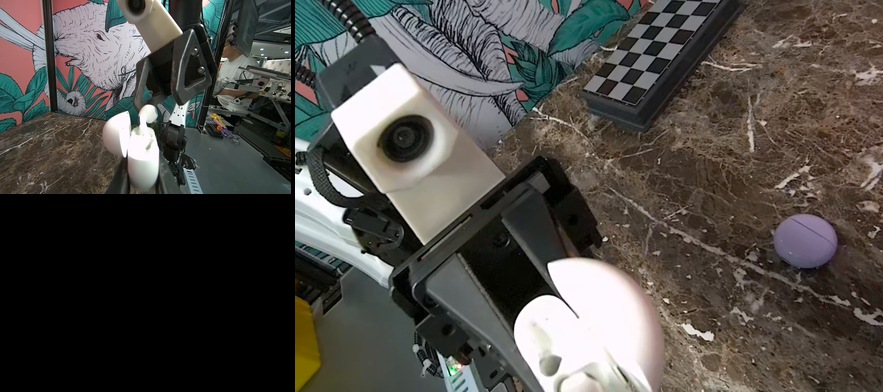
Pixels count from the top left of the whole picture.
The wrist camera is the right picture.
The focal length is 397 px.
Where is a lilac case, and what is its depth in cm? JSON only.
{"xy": [806, 241], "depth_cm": 36.6}
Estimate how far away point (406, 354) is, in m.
0.560
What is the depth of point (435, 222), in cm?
19.0
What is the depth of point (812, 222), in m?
0.371
